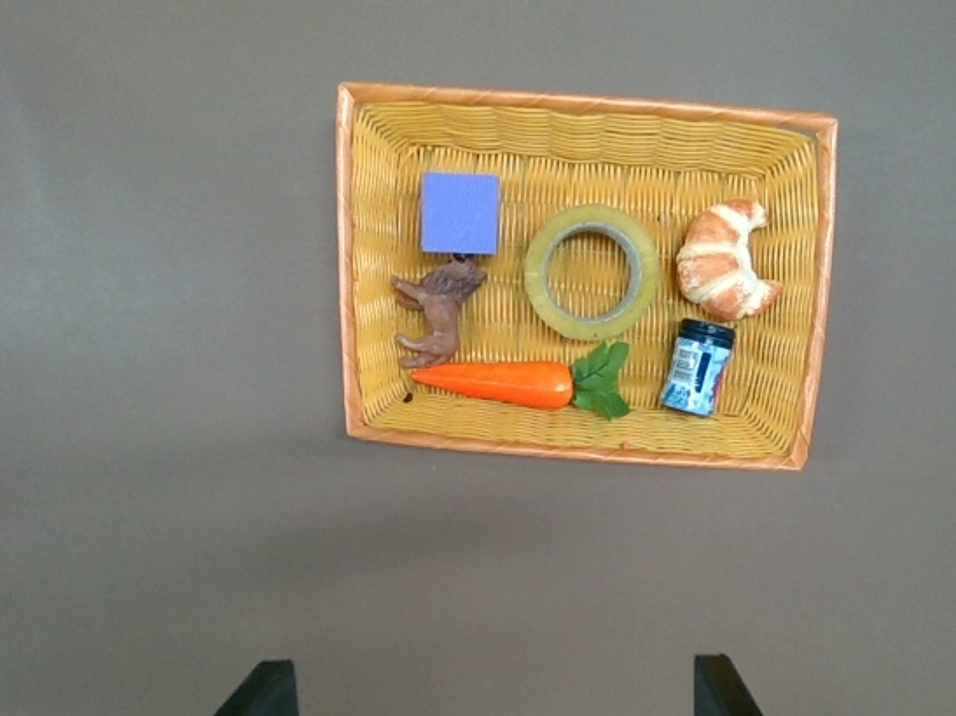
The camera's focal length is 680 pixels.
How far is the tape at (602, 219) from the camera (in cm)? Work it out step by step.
Real span ≈ 11.4 cm
Edges: (591, 205), (591, 339)
Span in pixels = 339 − 205 = 134 px
Distance from the camera = focal length × real span / span in pixels = 680 × 11.4 / 134 = 57.9 cm
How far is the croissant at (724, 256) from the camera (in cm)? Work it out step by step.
Real span ≈ 9.6 cm
Edges: (713, 206), (738, 319)
Span in pixels = √((738 − 713)² + (319 − 206)²) = 116 px
Distance from the camera = focal length × real span / span in pixels = 680 × 9.6 / 116 = 56.3 cm
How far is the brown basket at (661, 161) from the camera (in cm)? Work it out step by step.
Real span ≈ 39.2 cm
Edges: (340, 262), (826, 293)
Span in pixels = √((826 − 340)² + (293 − 262)²) = 487 px
Distance from the camera = focal length × real span / span in pixels = 680 × 39.2 / 487 = 54.7 cm
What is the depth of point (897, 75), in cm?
57.0
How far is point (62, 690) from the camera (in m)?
0.69
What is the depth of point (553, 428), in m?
0.59
